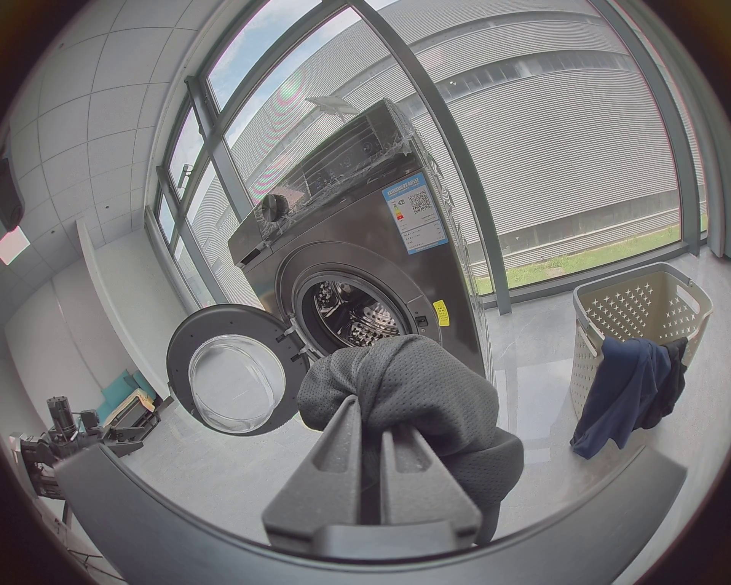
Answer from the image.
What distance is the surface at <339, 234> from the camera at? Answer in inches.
14.0 inches or so.

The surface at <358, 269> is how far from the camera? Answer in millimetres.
The camera is 390 millimetres from the surface at <358, 269>.

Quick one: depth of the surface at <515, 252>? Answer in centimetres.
Its depth is about 89.6 centimetres.

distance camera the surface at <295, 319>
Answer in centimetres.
Close to 57.6 centimetres.

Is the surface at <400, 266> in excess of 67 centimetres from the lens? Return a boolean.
false

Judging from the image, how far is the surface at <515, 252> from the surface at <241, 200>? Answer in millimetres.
About 1936 millimetres apart.

